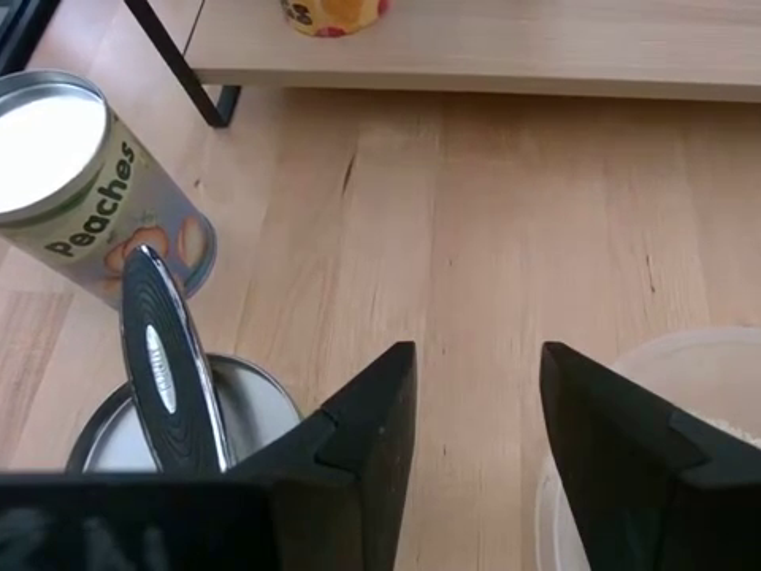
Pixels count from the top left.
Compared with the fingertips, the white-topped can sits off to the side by 15 cm left.
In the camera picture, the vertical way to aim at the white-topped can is up.
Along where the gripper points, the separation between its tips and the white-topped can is 9 cm.
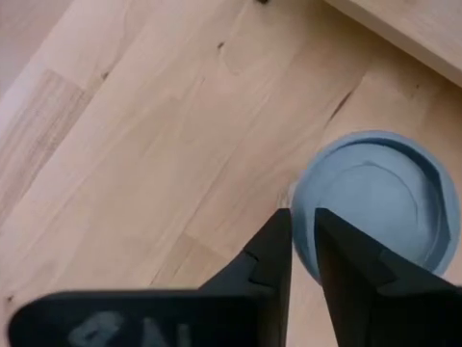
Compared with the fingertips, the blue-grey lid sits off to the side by 3 cm right.
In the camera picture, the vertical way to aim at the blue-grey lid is up.
